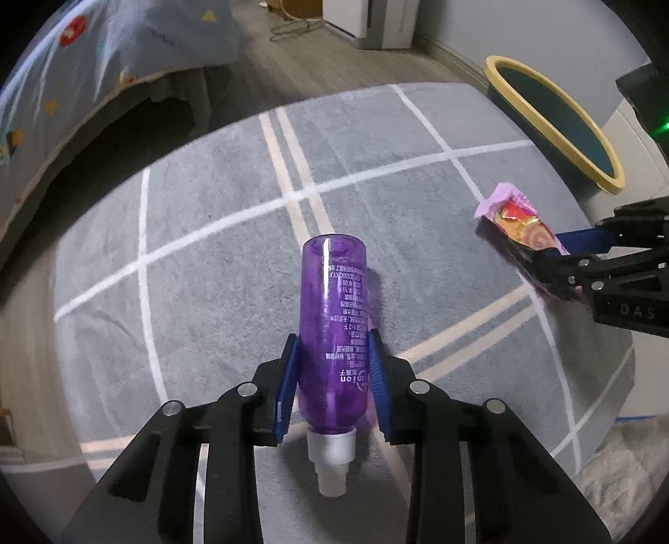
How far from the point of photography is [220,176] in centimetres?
16.4

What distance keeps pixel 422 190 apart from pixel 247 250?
0.390ft

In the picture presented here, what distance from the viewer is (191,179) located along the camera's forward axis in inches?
6.44

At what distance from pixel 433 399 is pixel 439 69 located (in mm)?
996

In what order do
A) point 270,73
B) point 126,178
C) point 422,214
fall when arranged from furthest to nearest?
point 270,73, point 126,178, point 422,214

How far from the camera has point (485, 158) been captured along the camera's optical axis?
170 mm

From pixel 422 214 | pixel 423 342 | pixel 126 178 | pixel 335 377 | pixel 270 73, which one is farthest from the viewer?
pixel 270 73

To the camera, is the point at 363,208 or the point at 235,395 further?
the point at 363,208

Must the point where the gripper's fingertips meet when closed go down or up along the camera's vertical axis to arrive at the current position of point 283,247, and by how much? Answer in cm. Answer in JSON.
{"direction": "up", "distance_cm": 5.1}

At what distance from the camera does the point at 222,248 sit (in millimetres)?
146

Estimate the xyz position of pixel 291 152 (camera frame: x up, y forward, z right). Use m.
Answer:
(0.089, 0.169, -0.031)

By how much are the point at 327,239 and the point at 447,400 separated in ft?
0.261

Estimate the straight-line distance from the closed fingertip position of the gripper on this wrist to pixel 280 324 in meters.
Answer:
0.030

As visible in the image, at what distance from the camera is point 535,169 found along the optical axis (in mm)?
168

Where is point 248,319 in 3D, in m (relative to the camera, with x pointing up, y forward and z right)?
(-0.023, 0.133, -0.047)

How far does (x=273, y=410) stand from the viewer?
6.9cm

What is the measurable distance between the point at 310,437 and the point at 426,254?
4.55 inches

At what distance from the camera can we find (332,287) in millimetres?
105

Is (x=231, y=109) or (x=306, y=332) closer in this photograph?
(x=306, y=332)

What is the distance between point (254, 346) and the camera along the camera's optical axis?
12.9 cm

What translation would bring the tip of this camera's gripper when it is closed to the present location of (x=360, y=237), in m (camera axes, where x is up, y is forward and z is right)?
(0.058, 0.018, 0.015)

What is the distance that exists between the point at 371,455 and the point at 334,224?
13.2cm

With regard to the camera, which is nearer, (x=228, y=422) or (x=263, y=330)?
(x=228, y=422)

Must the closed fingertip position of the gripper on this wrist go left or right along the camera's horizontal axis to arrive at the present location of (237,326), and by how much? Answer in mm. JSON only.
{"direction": "left", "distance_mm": 53}

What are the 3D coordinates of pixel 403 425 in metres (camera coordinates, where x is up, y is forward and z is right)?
(-0.043, 0.064, 0.020)

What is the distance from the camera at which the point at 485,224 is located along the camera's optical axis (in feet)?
0.496

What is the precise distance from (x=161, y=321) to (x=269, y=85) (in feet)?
2.345
